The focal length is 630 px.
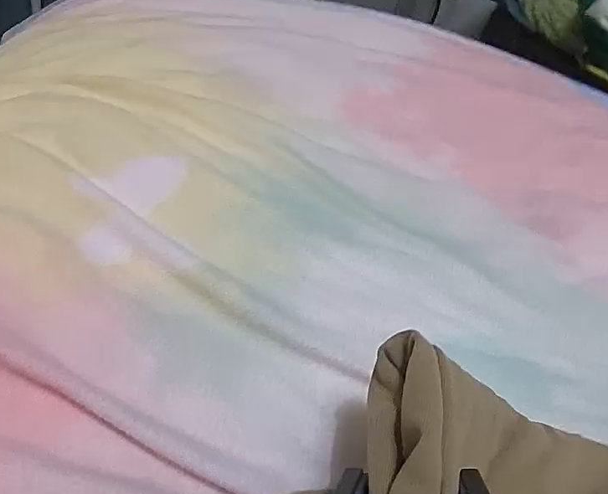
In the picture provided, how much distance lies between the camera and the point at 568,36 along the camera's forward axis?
1.17 meters

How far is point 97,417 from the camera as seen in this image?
0.19 meters

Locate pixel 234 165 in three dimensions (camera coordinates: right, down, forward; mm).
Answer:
(-35, -41, 310)

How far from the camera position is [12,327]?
21.0 centimetres

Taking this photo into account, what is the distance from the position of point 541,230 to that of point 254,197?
0.507 feet

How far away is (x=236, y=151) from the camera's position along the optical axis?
31.9 centimetres

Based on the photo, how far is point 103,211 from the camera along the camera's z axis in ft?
0.88

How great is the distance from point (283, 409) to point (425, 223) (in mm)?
137

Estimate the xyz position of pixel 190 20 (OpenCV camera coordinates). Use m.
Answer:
(-0.085, -0.161, 0.420)

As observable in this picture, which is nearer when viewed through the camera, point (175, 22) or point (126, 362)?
point (126, 362)

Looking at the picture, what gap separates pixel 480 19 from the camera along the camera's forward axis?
60.15 inches

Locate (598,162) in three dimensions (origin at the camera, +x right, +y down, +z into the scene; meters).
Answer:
(0.201, -0.064, 0.398)

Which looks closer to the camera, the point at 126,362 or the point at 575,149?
the point at 126,362

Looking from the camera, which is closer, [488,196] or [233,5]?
[488,196]

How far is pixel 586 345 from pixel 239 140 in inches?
7.95

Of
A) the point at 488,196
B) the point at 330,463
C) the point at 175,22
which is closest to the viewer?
the point at 330,463

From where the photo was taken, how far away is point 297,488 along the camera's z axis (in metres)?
0.18

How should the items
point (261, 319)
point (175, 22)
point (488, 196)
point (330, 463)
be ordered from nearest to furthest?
point (330, 463), point (261, 319), point (488, 196), point (175, 22)

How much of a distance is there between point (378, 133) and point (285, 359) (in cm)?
18.0

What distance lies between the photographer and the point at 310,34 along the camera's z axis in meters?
0.44

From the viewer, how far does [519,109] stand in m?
0.43

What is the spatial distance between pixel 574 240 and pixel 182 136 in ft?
0.71

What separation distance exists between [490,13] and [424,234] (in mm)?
1425
